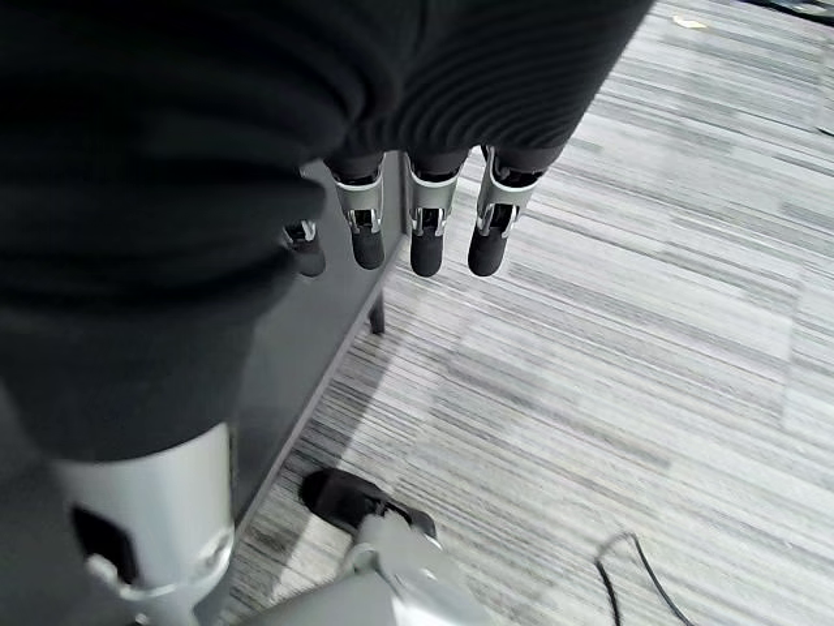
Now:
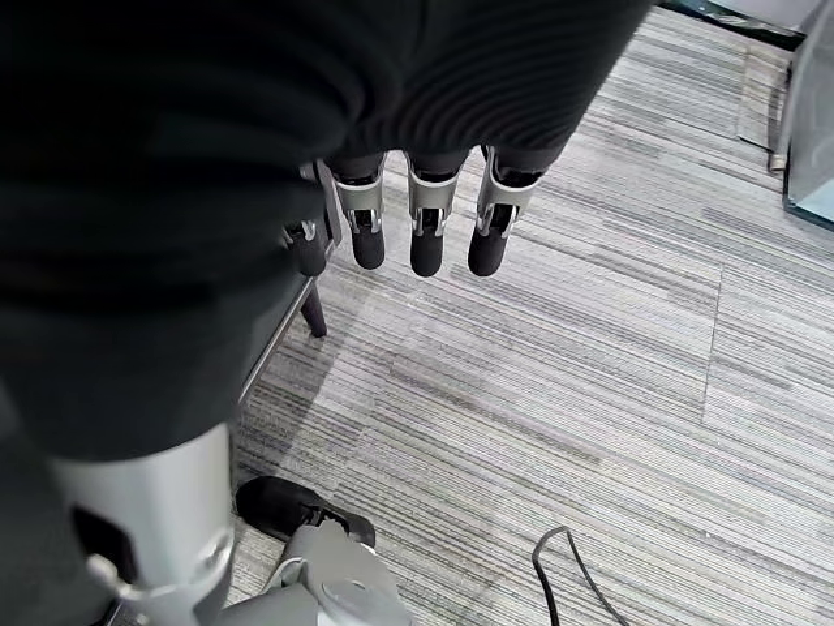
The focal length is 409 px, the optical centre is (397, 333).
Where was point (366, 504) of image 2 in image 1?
[427, 499]
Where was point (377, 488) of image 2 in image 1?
[437, 484]
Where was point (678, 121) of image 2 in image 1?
[750, 114]
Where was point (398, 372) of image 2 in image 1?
[455, 370]
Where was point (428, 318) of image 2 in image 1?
[486, 317]
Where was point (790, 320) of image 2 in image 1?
out of view
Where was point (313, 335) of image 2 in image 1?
[372, 332]
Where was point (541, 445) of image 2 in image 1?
[606, 447]
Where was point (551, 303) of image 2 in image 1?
[617, 302]
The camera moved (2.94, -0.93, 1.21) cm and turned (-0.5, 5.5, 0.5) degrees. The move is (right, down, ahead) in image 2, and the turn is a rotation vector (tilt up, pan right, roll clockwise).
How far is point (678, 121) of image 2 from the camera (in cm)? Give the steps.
Same point in image 1: (750, 114)
Lens distortion: small
Without the rotation = (750, 114) rotated by (0.5, -5.5, -0.5) degrees = (686, 123)
Shift in x = 686 - 678 = 8 px, too small to triangulate
Depth by eye ≈ 83.0 cm
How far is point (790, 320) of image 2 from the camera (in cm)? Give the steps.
Same point in image 1: out of view, so can't triangulate
Depth by eye ≈ 66.9 cm
